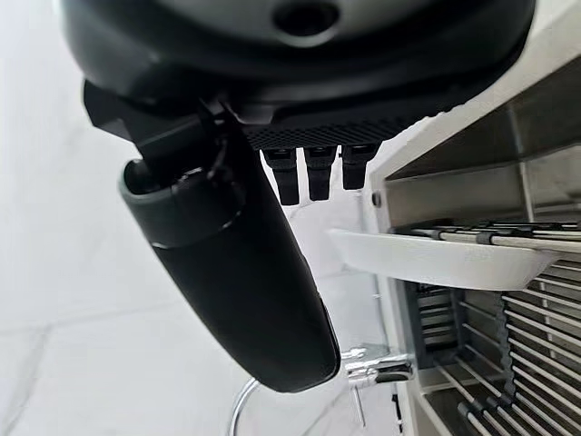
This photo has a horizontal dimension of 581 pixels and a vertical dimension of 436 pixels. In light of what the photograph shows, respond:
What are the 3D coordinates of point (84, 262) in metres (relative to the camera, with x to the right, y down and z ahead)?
(-0.378, 0.067, 0.510)

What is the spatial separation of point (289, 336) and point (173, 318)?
0.504 metres

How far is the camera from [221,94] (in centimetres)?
5.1

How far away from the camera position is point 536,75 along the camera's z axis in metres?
0.142

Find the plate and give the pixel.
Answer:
(446,259)

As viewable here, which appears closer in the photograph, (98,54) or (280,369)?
(98,54)

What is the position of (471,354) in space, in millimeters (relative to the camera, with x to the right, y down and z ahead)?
(221, 154, 329)

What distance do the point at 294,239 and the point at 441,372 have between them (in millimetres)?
379

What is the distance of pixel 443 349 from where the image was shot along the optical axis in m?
0.337

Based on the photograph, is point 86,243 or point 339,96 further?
point 86,243

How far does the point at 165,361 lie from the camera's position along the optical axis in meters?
0.511

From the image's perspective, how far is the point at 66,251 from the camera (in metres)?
0.511

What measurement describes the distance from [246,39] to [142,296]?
0.559m

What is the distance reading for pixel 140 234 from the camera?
512 mm

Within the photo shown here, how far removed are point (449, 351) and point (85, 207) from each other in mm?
635

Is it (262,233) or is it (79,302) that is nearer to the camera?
(262,233)

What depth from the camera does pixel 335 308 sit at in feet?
1.773

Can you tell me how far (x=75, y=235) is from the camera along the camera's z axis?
1.681ft
